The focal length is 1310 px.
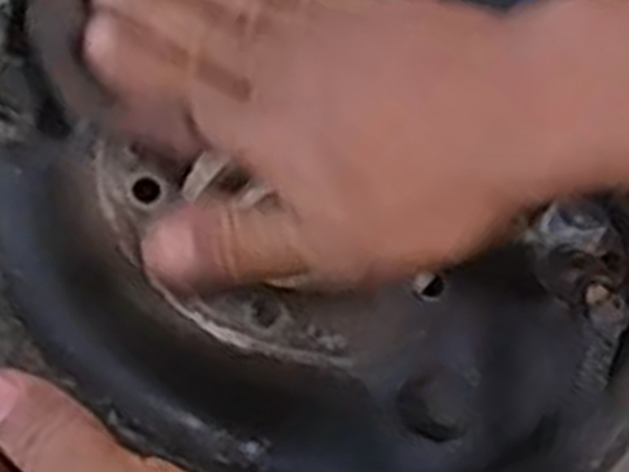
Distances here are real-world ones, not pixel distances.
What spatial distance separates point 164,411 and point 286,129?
10.0 cm

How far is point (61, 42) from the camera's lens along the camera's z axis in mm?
446

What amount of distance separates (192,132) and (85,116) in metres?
0.045

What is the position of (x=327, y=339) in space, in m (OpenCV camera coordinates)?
(0.004, 0.033, 0.424)

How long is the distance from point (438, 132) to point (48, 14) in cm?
15.6

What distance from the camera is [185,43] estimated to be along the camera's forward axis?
1.425ft

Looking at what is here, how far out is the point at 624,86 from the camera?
345 mm

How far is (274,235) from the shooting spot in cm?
38.9

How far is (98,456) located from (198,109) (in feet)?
0.392

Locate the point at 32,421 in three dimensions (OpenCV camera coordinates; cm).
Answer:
(-8.0, 5.2, 36.9)

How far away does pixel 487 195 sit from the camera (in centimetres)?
36.5

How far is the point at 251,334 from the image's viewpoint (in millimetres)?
420

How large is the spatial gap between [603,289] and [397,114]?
3.40 inches

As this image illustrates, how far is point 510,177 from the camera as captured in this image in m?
0.362

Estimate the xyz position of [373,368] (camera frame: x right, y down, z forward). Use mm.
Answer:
(19, 43, 424)

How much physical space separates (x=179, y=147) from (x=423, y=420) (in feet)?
0.383

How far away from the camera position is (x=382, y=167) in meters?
0.374

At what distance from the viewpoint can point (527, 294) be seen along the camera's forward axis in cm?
44.5
